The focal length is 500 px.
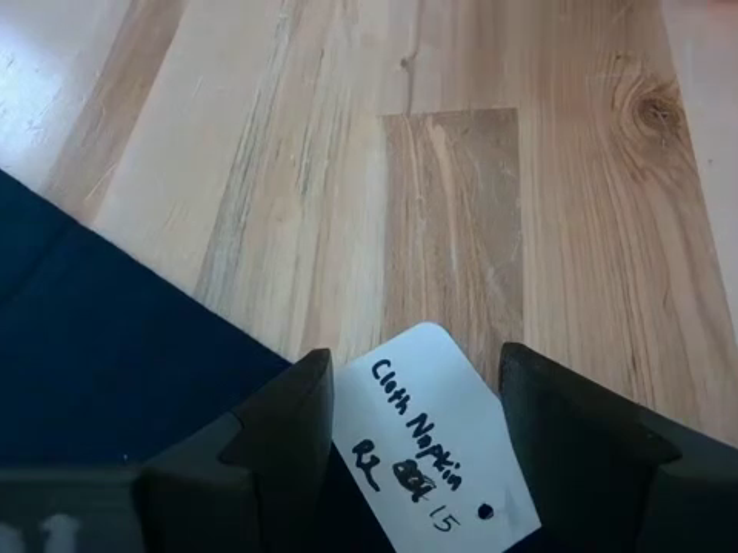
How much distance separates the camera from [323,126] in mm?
162

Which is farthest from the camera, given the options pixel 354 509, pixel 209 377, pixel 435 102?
pixel 435 102

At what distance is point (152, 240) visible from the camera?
0.15 metres

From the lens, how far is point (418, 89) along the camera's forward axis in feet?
0.53

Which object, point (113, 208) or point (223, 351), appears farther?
point (113, 208)

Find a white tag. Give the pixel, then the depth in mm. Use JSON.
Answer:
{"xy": [432, 438], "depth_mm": 102}

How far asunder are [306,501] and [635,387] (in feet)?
0.24

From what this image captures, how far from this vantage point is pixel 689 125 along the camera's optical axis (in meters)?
0.14

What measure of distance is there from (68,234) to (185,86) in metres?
0.07

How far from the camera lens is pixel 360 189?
14.7 cm

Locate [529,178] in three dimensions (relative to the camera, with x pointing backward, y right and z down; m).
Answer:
(-0.137, 0.044, -0.027)

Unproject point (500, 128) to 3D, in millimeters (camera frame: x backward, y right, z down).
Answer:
(-147, 39, -44)

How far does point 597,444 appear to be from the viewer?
0.222ft

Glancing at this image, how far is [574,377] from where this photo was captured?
3.44 inches

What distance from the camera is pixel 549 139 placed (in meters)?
0.14

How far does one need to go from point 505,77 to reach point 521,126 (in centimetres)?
2.2

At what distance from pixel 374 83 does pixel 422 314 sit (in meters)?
0.09

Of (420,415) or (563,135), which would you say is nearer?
(420,415)
